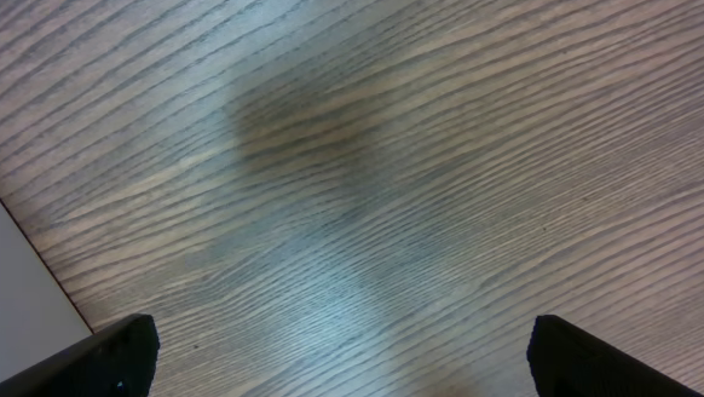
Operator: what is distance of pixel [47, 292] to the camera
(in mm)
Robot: Roughly 227 millimeters.
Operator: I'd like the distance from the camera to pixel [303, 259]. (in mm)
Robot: About 258 millimeters from the camera.
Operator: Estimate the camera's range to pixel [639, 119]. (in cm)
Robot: It's 25.9 centimeters away.
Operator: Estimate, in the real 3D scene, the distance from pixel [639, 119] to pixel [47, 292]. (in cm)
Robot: It comes to 38.6 centimeters.
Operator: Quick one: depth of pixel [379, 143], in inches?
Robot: Roughly 9.4 inches.
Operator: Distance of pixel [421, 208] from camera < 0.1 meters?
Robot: No
